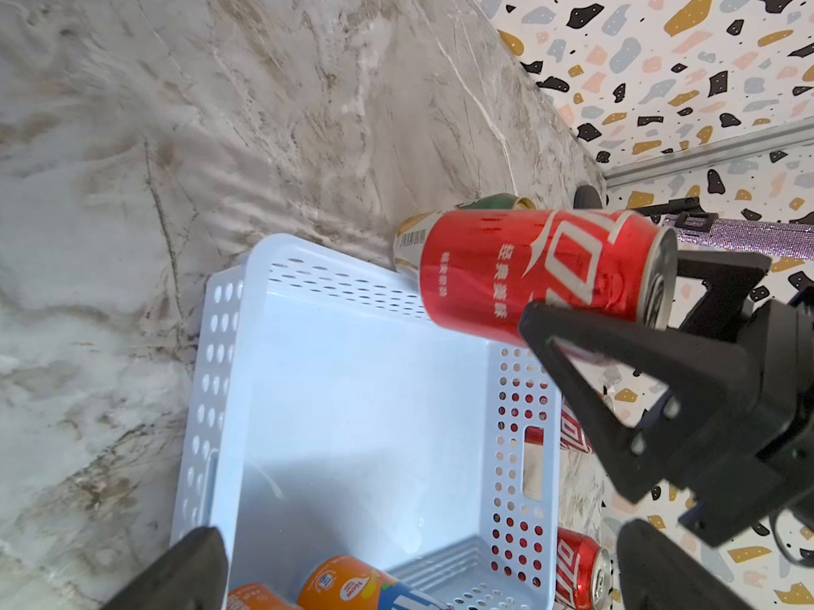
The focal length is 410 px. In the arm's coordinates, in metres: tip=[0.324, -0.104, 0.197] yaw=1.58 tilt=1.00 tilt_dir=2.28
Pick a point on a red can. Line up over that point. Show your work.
Red can: pixel (582, 558)
Where the gripper would land: (222, 468)
Error right in the image ≈ 0.337 m
Error up in the image ≈ -0.141 m
Image right, in the arm's axes = (cos(yaw), sin(yaw)) = (cos(1.58), sin(1.58)) = (-0.009, 1.000)
Image up, in the arm's axes = (-sin(yaw), cos(yaw)) = (-1.000, -0.009)
Move = error right × image right + error up × image up = 0.337 × (-0.009, 1.000) + (-0.141) × (-1.000, -0.009) = (0.138, 0.338) m
Target = tip + move = (0.324, -0.104) + (0.138, 0.338) = (0.462, 0.234) m
Distance to move = √(0.138² + 0.338²) = 0.365 m
Already lined up (within 0.02 m)? 0.365 ≥ 0.02, so no
